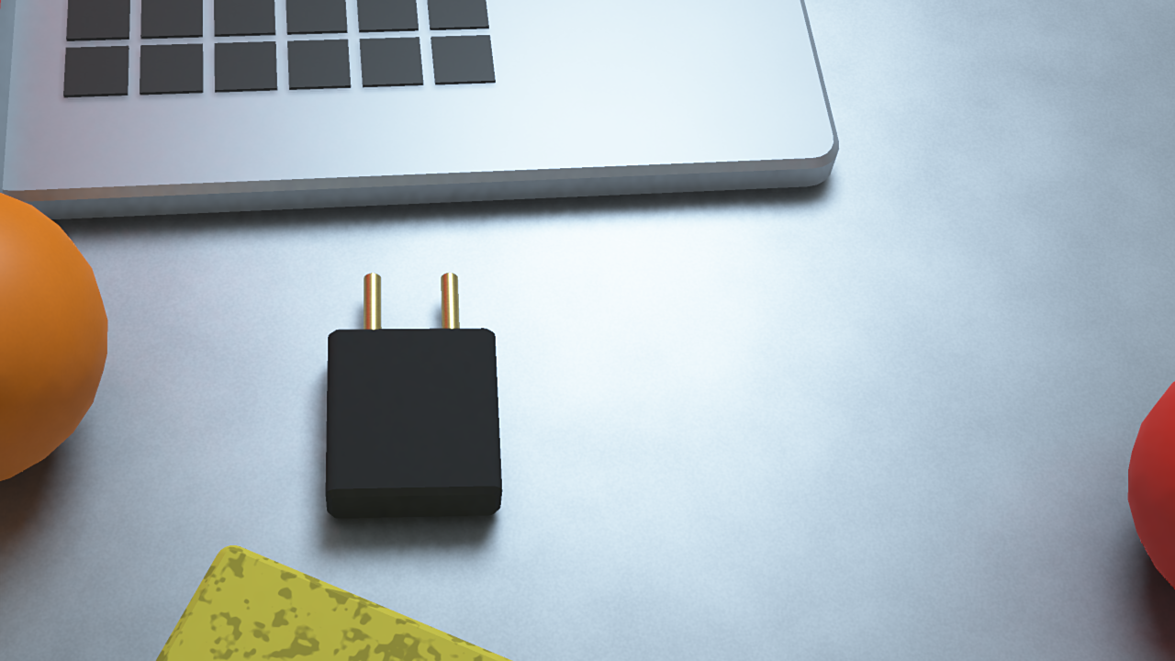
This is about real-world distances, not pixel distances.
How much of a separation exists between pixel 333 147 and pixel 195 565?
115mm

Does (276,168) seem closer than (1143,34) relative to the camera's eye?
Yes

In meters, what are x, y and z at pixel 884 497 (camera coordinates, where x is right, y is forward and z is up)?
(0.072, 0.415, -0.040)

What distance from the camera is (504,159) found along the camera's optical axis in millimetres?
443

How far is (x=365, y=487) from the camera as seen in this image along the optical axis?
0.388 m

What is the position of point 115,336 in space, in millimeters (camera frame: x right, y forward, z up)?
(-115, 419, -1)

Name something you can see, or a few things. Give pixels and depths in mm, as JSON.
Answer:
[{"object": "plug", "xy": [412, 416], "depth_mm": 399}]

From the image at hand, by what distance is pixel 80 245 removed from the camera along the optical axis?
1.417ft

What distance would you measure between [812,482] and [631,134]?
4.11 inches

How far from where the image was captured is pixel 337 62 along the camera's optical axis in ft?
1.489

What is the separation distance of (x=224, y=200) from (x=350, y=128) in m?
0.037

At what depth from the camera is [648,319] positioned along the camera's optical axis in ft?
1.428

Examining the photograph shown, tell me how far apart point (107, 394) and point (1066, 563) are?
0.761ft

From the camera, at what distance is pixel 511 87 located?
0.456m

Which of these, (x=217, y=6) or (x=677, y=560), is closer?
(x=677, y=560)

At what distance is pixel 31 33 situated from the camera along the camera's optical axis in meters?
0.451

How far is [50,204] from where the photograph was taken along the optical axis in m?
0.428
